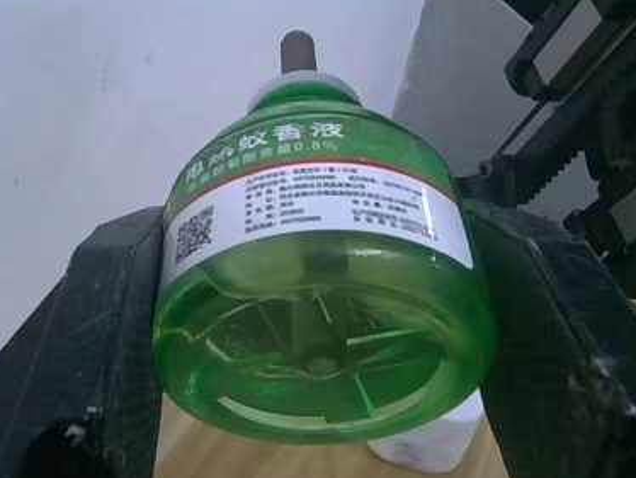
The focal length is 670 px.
Prompt: Quick one: depth of point 242,404?
Response: Approximately 8.8 centimeters

Prompt: Say whether point 126,92 sits closer to the lens than point 334,349 does.
Response: No

Prompt: Give me the range from the camera to point 318,104.
Response: Approximately 8.6 centimeters

Prompt: Which is nearer to the camera, would you say: point 41,41 or point 454,254?
Response: Point 454,254

